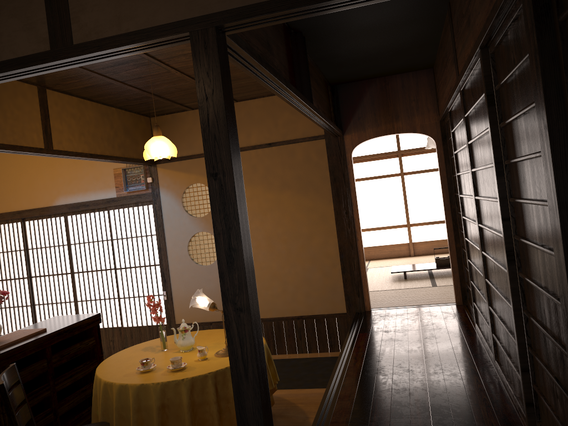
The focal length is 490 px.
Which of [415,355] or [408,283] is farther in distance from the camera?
[408,283]

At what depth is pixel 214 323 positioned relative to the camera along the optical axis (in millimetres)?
5990

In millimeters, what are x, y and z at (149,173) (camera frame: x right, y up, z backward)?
(-1684, 311, -6157)

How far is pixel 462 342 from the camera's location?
4079 millimetres

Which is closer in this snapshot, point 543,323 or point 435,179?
point 543,323

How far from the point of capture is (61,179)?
6.47 m

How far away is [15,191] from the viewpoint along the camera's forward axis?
6.64 meters

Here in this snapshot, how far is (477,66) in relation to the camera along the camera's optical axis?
9.10 feet

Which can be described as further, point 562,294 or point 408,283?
point 408,283

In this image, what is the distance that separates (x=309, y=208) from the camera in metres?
5.69

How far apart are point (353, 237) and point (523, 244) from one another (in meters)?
3.20

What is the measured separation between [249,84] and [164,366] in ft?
9.56

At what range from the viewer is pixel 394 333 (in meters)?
4.57

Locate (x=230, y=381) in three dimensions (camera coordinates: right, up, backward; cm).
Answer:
(-37, -125, -338)

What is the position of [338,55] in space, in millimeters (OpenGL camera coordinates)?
(492, 1287, -4424)

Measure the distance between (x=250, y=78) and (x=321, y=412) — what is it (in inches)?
125

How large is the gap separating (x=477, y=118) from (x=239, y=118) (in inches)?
133

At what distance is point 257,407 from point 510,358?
1.82 m

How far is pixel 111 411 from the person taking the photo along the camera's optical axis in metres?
3.39

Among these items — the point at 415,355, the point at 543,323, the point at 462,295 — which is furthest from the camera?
the point at 462,295

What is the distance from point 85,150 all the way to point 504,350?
4.00m

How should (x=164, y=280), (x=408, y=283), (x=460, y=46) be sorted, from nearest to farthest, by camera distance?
(x=460, y=46) < (x=164, y=280) < (x=408, y=283)

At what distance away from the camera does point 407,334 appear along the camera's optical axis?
177 inches
